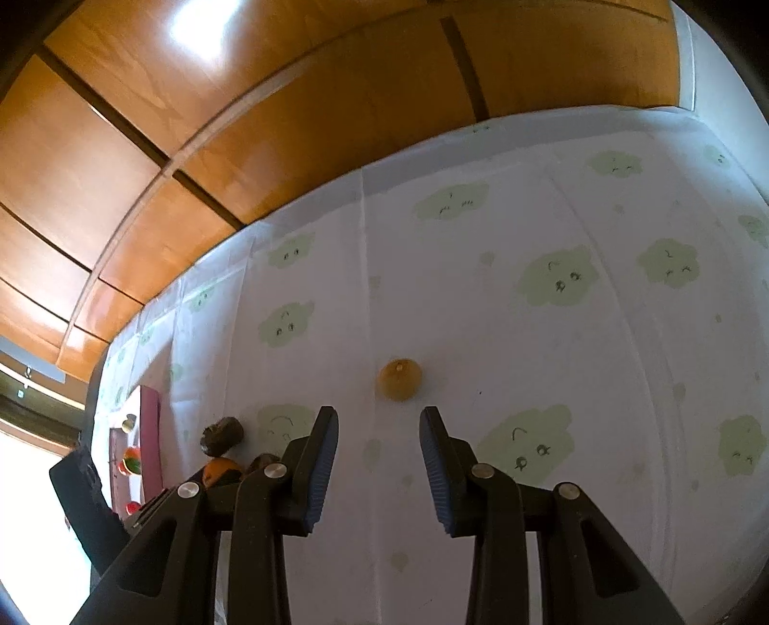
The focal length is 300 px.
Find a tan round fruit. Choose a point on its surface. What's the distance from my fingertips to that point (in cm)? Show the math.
Where the fingertips would meet: at (381, 417), depth: about 12.9 cm
Tan round fruit: at (399, 381), depth: about 17.8 cm
Ahead = object depth - fingertip depth = 17.8 - 12.9 = 4.9 cm
Right of the fingertips: about 1.1 cm
Down from the fingertips: about -0.9 cm
Total distance = sqrt(ahead^2 + right^2 + down^2) = sqrt(4.9^2 + 1.1^2 + (-0.9)^2) = 5.1 cm
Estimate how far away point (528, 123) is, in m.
0.242
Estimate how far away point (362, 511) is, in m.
0.170
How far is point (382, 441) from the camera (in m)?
0.187
